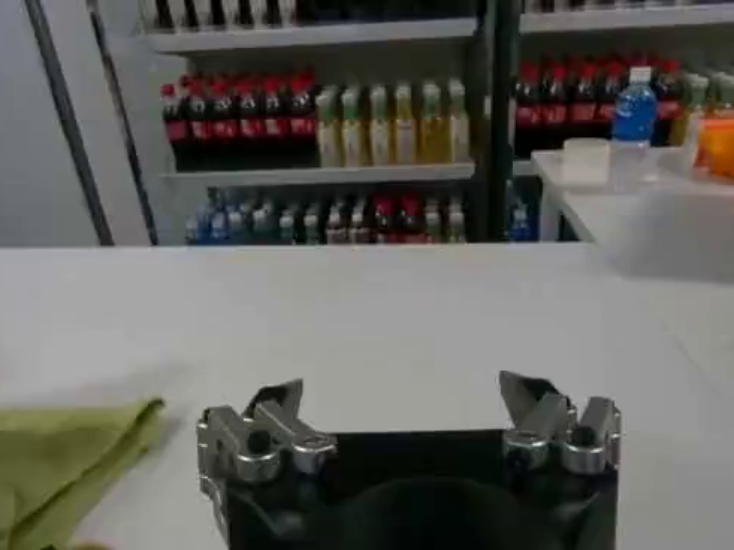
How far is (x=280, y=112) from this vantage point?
54.19 inches

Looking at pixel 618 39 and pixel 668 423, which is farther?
pixel 618 39

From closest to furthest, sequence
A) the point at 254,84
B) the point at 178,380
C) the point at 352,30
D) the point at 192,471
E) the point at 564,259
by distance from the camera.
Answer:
the point at 192,471 < the point at 178,380 < the point at 564,259 < the point at 352,30 < the point at 254,84

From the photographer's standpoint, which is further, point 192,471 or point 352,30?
point 352,30

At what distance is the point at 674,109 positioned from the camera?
1257mm

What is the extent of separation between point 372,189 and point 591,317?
1.162 meters

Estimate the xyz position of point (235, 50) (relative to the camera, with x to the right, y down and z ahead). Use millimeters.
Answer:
(-413, -709, 1592)

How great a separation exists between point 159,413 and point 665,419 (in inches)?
15.76

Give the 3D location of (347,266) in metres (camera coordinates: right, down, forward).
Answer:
(-0.025, -0.011, 0.655)

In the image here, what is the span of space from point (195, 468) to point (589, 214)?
68.1 cm

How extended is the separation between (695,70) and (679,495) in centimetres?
139.4

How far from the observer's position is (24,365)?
49.8 centimetres

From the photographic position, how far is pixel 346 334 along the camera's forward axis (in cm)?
50.4

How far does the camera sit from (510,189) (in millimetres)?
1278

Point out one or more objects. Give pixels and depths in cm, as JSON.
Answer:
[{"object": "T-shirt", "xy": [12, 455], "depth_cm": 34.9}]

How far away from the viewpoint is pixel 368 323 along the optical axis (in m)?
0.520

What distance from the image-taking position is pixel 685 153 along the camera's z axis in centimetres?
101.6

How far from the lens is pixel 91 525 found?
321 mm
